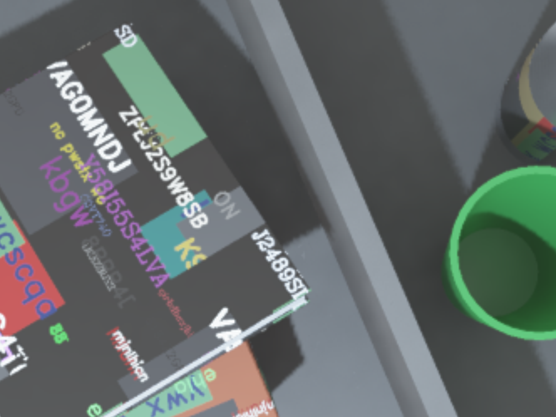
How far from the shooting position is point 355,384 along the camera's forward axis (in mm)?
574

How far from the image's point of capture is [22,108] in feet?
1.664

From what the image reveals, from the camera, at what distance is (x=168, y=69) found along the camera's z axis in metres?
0.595

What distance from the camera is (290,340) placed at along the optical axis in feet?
1.893
